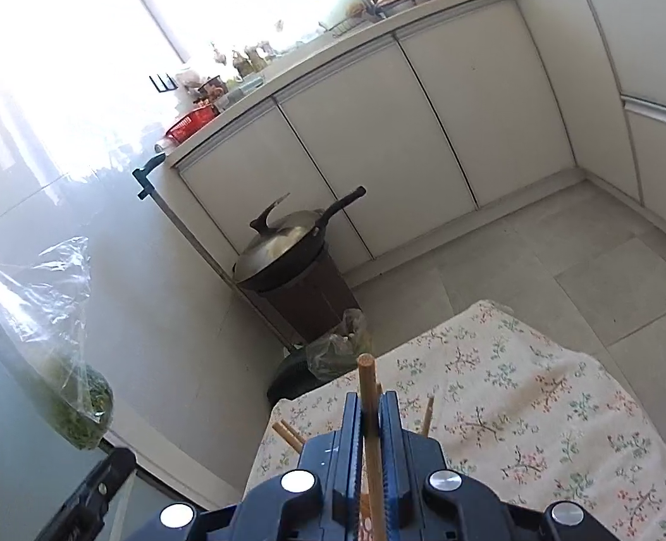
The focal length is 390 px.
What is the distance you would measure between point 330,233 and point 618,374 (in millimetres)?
974

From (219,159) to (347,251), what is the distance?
53.8 centimetres

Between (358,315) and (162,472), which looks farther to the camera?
(358,315)

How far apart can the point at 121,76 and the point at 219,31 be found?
61.7cm

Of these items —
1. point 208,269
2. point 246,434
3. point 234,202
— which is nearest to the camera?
point 246,434

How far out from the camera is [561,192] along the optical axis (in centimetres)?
121.6

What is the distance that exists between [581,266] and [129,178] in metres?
1.277

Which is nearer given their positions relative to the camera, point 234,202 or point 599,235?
point 599,235

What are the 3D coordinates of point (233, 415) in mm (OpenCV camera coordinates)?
(-263, 366, 935)

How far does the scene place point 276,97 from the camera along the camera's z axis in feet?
3.604

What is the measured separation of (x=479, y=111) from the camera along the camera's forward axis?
42.82 inches

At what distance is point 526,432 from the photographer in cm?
40.6

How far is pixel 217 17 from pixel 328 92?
3.026 ft

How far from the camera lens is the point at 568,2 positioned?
64.6cm

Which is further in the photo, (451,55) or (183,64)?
(183,64)

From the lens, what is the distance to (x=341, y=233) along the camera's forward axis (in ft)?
4.338

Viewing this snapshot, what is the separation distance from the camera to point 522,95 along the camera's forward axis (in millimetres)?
1047

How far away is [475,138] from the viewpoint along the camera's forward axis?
1.137 metres

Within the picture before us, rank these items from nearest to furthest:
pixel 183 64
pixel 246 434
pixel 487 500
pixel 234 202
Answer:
1. pixel 487 500
2. pixel 246 434
3. pixel 234 202
4. pixel 183 64

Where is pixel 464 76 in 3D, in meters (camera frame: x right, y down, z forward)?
(0.382, -0.602, 1.038)

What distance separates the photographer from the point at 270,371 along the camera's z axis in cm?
120.6

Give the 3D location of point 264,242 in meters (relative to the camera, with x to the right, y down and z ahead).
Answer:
(-0.191, -0.081, 1.077)

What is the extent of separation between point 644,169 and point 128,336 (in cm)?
128.1
